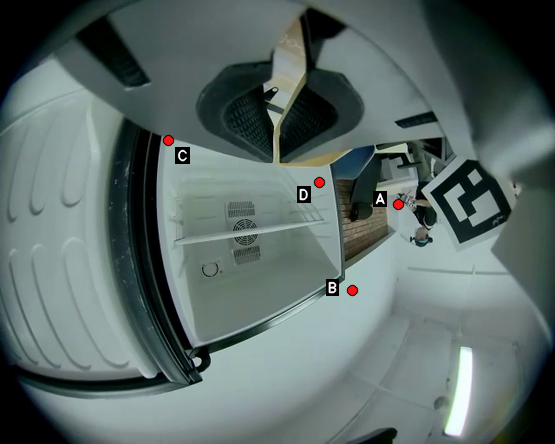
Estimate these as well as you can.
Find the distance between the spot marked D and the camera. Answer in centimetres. 38 cm
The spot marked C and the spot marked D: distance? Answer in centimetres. 37 cm
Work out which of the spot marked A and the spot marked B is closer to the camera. the spot marked B
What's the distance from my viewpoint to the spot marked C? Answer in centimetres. 14 cm
